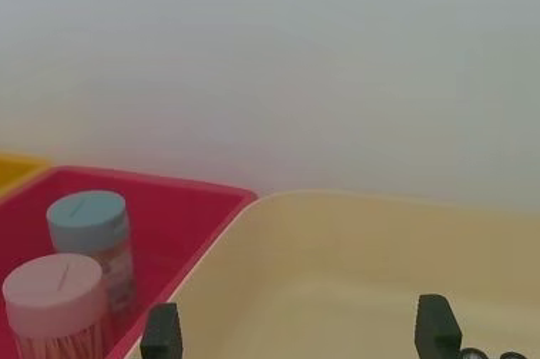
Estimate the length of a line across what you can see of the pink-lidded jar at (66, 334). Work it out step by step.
Actual span: about 4.5 cm
Endpoints: (18, 343), (110, 326)
Span in the image = sqrt((110 - 18)^2 + (343 - 326)^2) = 94 px
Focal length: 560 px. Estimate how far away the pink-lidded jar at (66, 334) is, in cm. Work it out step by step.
Distance = focal length * actual span / span in the image = 560 * 4.5 / 94 = 26.8 cm
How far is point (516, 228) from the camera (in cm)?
37.0
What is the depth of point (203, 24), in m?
0.41
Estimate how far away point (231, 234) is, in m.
0.35
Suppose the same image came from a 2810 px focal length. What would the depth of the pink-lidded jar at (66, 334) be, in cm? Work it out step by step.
Distance = focal length * actual span / span in the image = 2810 * 4.5 / 94 = 134.5 cm
